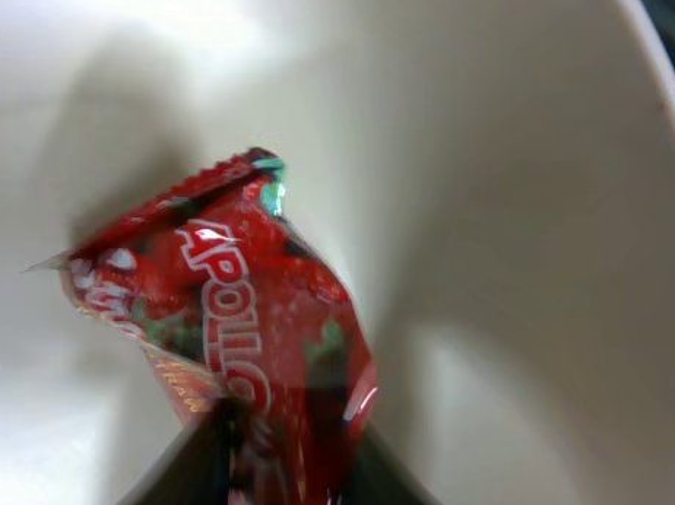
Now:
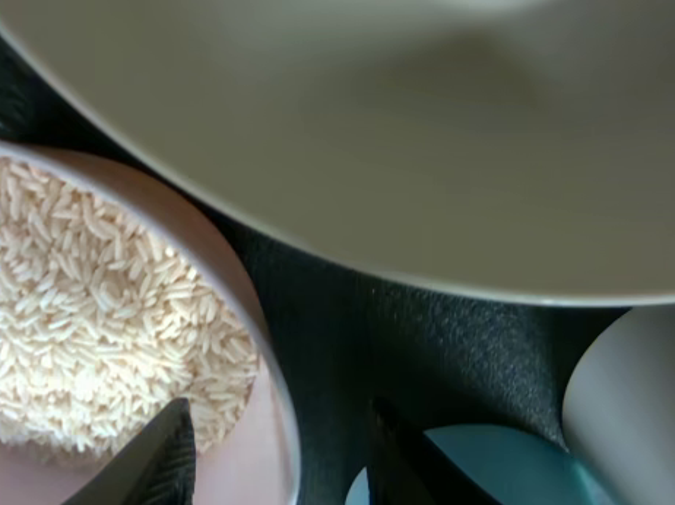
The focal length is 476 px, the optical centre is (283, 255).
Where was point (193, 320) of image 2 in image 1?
out of view
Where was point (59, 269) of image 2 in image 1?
out of view
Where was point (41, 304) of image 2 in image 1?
out of view
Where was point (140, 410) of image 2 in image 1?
out of view
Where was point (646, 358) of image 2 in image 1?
out of view
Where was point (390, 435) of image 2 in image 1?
on the gripper
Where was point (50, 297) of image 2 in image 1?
out of view
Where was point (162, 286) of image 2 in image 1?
out of view
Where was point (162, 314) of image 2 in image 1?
out of view
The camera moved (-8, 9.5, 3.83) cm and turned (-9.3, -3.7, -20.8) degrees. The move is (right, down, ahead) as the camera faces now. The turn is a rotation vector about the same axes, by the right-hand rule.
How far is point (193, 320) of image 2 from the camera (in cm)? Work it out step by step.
Same point in image 1: out of view, so can't triangulate
Estimated depth: about 11.5 cm
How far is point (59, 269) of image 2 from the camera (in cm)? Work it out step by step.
Same point in image 1: out of view, so can't triangulate
Estimated depth: about 10.9 cm
